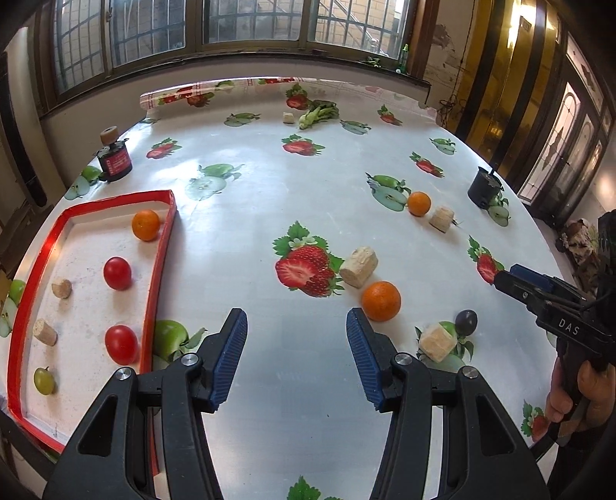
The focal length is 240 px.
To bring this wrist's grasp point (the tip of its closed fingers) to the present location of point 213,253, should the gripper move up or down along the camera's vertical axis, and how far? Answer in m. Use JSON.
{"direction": "up", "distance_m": 0.033}

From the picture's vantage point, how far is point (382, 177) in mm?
361

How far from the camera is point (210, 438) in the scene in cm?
13.0

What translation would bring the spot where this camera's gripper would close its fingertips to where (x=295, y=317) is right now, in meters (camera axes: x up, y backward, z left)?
(-0.022, -0.072, 0.000)

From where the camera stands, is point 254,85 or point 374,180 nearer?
point 374,180

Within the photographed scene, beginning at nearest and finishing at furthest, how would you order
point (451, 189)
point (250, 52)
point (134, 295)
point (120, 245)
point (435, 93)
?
point (134, 295) < point (120, 245) < point (451, 189) < point (250, 52) < point (435, 93)

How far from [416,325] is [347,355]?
0.261ft

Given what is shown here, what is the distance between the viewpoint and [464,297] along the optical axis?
227 mm

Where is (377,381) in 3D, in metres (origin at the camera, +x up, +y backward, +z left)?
(-0.045, -0.070, -0.028)

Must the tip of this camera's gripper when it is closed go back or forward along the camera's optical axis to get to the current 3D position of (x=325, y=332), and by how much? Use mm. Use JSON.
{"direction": "forward", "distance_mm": 66}

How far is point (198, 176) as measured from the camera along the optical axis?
32.4 cm

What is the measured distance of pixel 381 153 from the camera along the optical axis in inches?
16.56

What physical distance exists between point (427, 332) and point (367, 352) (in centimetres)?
13.8

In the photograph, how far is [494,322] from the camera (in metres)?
0.206

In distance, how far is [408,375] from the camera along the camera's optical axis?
0.216 feet

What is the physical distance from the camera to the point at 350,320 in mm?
115

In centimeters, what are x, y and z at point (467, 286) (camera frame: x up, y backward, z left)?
(-4.2, -23.8, -21.4)

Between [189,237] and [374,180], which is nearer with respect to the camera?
[189,237]

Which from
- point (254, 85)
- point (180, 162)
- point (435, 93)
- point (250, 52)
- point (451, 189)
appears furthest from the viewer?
point (435, 93)

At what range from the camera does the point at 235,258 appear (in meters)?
0.236

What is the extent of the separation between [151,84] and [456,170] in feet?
5.120

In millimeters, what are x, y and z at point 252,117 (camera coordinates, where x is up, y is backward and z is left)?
(316, -487, 102)

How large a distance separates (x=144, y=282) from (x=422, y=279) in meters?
0.299

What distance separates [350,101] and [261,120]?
0.278 m

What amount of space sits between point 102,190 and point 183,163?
0.521ft

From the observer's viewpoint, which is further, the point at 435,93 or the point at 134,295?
the point at 435,93

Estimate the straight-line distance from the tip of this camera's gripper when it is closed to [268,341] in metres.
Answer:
0.072
